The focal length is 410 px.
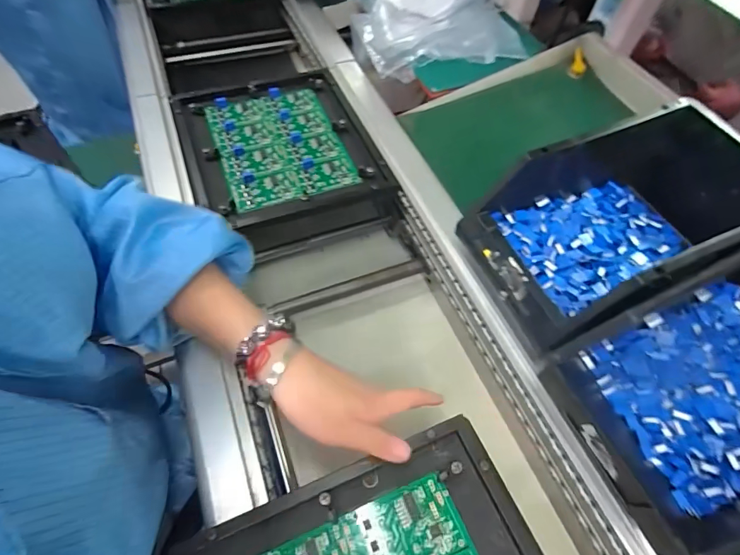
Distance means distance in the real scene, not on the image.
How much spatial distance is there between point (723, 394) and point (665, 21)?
1.385 m

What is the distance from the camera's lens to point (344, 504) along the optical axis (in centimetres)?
29.6

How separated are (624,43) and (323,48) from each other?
1.588 ft

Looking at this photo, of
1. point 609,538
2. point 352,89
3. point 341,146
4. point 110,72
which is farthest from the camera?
point 110,72

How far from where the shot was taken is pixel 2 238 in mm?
221

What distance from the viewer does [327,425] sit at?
10.92 inches

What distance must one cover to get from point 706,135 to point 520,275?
23.7 centimetres

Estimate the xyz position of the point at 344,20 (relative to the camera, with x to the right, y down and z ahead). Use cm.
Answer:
(-5.0, -49.5, 78.1)

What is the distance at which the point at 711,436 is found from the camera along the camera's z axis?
32.1 centimetres

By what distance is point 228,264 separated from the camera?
35.9cm

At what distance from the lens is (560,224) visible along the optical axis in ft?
1.410

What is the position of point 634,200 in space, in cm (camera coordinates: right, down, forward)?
(30.3, -8.8, 46.4)

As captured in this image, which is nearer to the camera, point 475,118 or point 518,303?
point 518,303

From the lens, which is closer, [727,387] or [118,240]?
[118,240]

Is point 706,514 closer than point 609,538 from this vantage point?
Yes

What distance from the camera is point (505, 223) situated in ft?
1.364

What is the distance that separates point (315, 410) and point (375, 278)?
265 millimetres

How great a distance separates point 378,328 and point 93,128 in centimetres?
82.6

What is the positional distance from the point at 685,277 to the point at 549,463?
0.660 feet

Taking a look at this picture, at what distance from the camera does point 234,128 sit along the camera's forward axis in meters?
0.554

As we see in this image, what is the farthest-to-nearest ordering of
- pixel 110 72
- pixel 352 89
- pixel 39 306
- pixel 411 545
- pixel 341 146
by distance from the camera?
pixel 110 72
pixel 352 89
pixel 341 146
pixel 411 545
pixel 39 306

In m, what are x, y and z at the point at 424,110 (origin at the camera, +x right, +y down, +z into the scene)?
(0.079, -0.240, 0.582)

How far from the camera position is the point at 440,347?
512 mm
